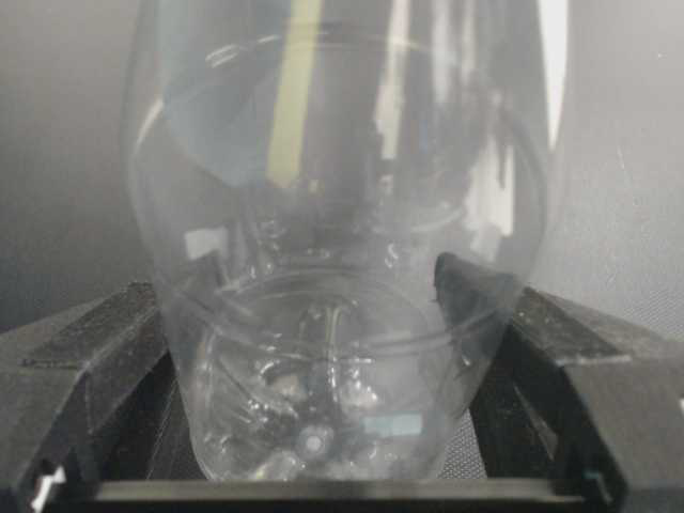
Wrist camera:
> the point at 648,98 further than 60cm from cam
no
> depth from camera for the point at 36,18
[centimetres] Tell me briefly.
26.8cm or so.
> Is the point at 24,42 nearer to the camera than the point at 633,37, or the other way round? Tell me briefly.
The nearer one is the point at 24,42.
